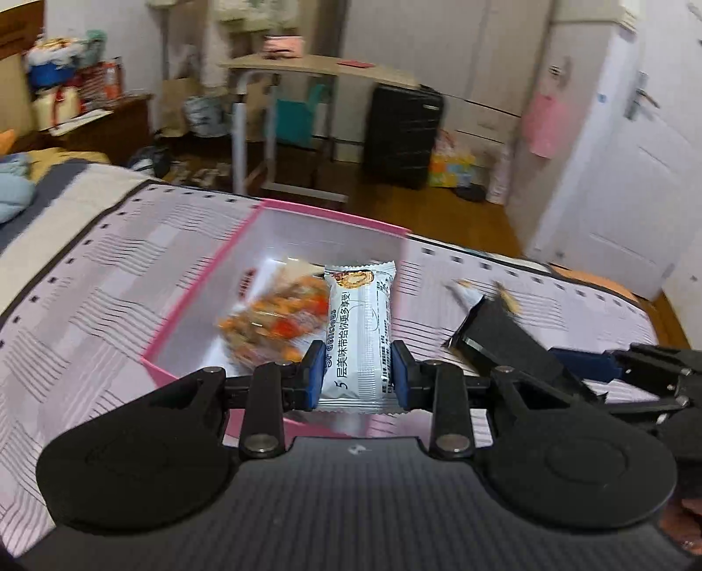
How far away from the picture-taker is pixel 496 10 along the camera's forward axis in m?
1.153

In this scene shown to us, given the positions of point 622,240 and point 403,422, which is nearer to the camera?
point 403,422

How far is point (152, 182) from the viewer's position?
0.643 m

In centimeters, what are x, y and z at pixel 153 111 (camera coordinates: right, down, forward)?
(-112.0, -88.6, 140.6)

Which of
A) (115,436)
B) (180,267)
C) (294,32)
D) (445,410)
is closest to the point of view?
(115,436)

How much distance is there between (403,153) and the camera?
5.073 ft

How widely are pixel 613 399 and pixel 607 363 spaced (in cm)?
35.1

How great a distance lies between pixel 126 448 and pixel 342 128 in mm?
1810

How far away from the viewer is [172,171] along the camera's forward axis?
3.518ft

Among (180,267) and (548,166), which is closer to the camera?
(180,267)

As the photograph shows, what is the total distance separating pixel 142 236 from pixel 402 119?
128.5 centimetres

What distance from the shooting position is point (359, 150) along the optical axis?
175.2cm

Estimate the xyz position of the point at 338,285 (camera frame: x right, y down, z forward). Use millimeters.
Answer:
(-9, 8, 170)

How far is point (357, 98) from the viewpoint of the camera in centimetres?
154.8

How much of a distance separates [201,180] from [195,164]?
0.183m

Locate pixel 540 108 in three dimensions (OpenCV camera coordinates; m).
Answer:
(0.870, -0.761, 1.219)

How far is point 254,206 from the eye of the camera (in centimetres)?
60.3

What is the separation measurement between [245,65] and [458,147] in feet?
4.174

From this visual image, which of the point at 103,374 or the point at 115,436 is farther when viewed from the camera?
the point at 103,374

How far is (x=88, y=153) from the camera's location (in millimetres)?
745

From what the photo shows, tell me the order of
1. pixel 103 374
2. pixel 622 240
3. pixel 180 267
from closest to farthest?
pixel 103 374, pixel 180 267, pixel 622 240

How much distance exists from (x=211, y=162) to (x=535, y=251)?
1660mm

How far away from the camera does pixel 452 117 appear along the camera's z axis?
160.5 cm
